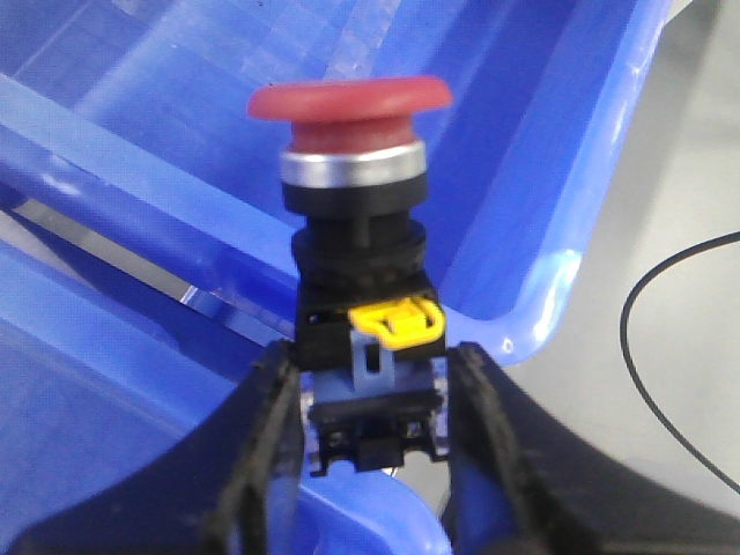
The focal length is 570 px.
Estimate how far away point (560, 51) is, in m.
0.431
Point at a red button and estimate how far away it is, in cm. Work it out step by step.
Location: (338, 116)
Endpoints: (348, 81), (352, 152)
Apparent size = √((352 - 348)² + (152 - 81)²) = 71 px
Actual size ≈ 1.2 cm
Depth = focal length · actual size / apparent size = 570 · 1.2 / 71 = 9.6 cm
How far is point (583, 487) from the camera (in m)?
0.070
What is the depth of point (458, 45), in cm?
46.3
